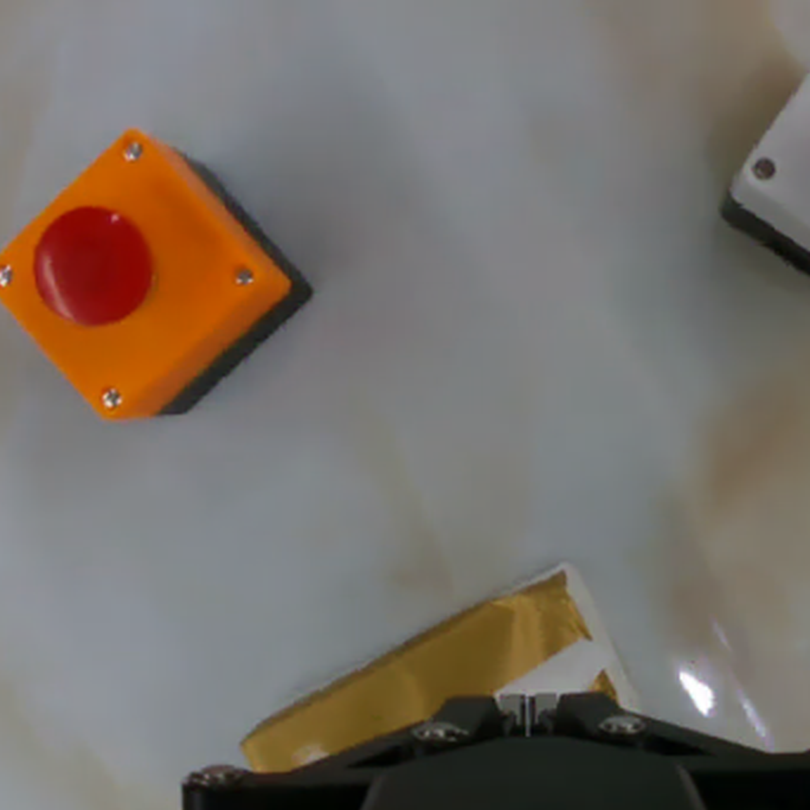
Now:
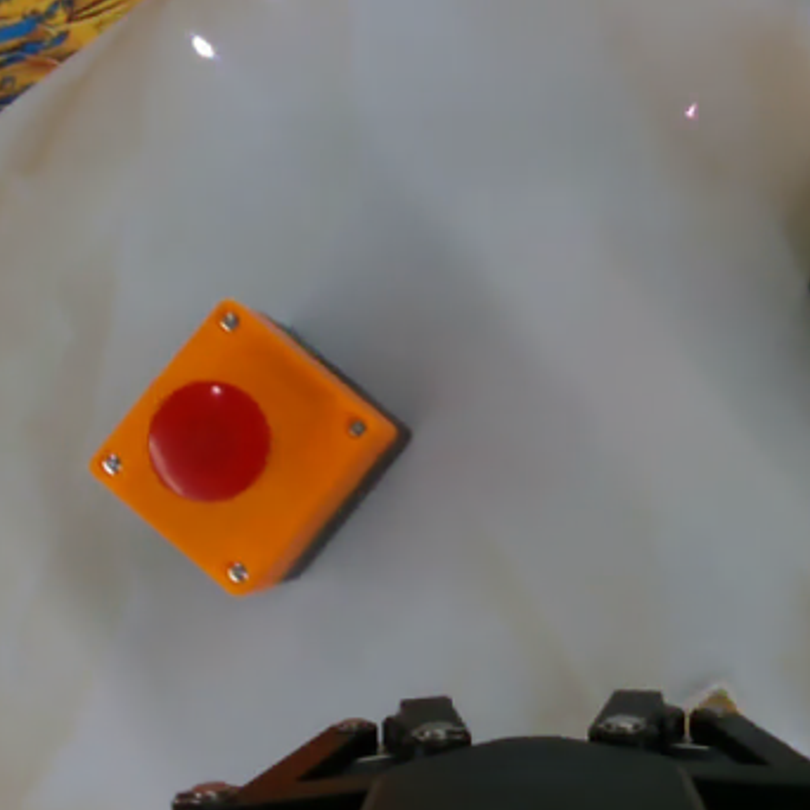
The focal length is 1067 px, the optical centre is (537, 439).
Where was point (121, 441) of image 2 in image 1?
[14, 254]
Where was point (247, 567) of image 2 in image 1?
[121, 394]
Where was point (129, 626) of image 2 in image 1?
[15, 434]
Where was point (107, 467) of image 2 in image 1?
[0, 278]
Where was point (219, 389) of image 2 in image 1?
[115, 217]
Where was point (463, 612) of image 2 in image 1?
[338, 469]
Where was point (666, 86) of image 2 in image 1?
out of view
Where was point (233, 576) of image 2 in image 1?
[107, 401]
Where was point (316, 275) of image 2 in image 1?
[237, 117]
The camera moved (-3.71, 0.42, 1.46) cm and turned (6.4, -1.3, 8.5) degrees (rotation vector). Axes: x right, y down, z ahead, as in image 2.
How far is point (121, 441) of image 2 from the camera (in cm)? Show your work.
In image 1: (14, 254)
Lens distortion: small
Corrected for the turn = (14, 254) rotated by (-6.4, 1.3, -8.5) degrees = (36, 451)
Shift in x = 36 - 121 = -85 px
Pixels from centre = 36 - 537 = -501 px
Depth = (focal length × move right - pixels from centre × move ahead) / shift = (1067 × (-3.71) - (-501) × 1.46) / (-85) = (-3958.57 - (-731.46)) / (-85) = -3227.11 / (-85) = 38.0 cm
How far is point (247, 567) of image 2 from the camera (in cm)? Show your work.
In image 1: (121, 394)
Lens distortion: small
Corrected for the turn = (121, 394) rotated by (-6.4, 1.3, -8.5) degrees = (153, 573)
Shift in x = 153 - 247 = -94 px
Pixels from centre = 153 - 537 = -384 px
Depth = (focal length × move right - pixels from centre × move ahead) / shift = (1067 × (-3.71) - (-384) × 1.46) / (-94) = (-3958.57 - (-560.64)) / (-94) = -3397.93 / (-94) = 36.1 cm
